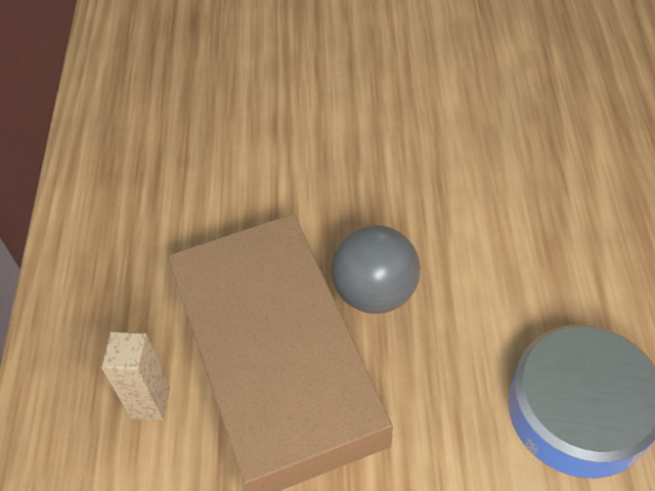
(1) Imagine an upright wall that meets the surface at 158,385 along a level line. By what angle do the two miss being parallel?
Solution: 0°
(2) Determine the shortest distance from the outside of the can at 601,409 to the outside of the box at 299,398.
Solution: 0.073 m
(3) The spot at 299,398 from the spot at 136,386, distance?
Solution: 0.092 m
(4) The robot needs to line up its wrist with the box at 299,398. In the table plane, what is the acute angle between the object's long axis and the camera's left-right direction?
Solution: 69°
